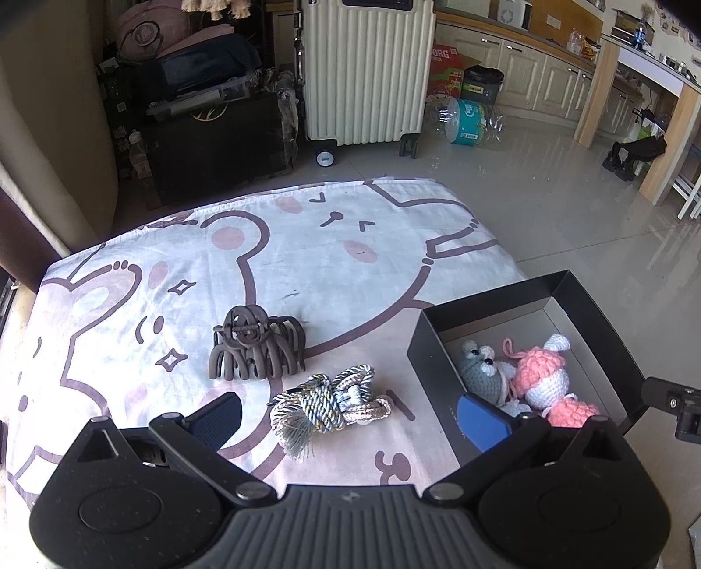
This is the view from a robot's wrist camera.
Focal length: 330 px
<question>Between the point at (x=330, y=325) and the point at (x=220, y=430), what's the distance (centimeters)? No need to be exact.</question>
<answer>22</answer>
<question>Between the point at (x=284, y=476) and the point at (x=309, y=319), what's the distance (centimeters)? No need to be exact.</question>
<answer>16</answer>
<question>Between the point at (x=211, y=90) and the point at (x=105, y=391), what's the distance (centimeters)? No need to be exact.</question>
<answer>69</answer>
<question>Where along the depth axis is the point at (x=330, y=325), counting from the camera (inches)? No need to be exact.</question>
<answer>13</answer>
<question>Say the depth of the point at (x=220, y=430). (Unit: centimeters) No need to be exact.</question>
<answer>11</answer>
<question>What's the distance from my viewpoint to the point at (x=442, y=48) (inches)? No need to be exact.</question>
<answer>35</answer>
